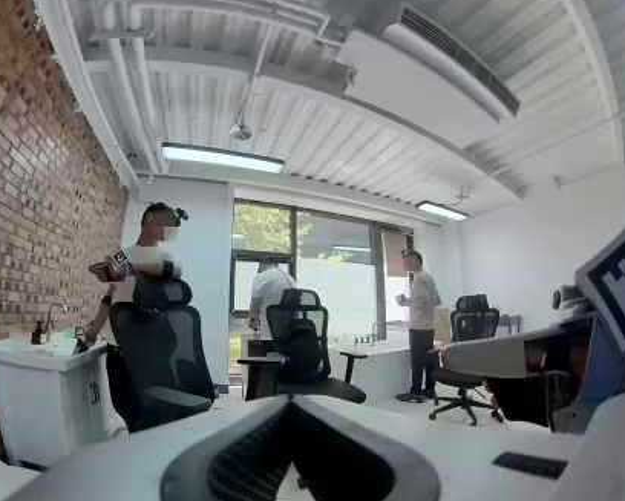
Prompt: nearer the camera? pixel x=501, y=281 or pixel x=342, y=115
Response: pixel x=342, y=115

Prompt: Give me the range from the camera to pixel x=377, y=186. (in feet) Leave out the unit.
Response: 12.2

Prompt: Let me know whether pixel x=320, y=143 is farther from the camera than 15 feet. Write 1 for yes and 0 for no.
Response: 0

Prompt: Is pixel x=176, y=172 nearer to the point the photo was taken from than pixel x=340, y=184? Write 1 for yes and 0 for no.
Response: 1

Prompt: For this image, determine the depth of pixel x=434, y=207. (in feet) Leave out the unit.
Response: 10.8

